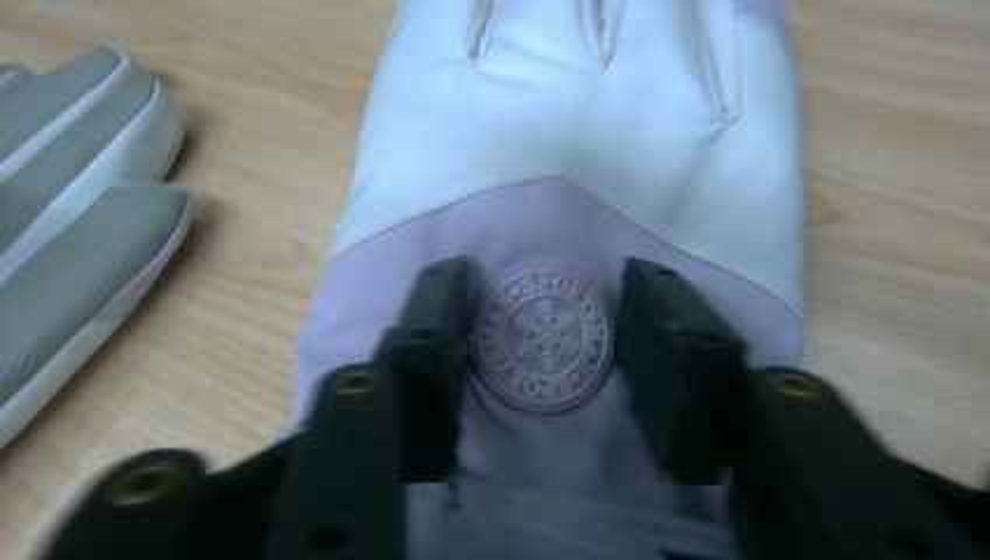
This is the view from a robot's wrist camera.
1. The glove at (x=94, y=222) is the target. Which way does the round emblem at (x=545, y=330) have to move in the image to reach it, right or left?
Left
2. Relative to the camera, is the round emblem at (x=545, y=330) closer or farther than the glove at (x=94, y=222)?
Closer
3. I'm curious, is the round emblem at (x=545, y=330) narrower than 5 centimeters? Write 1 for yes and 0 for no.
1
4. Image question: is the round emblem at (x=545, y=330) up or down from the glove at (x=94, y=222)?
Down
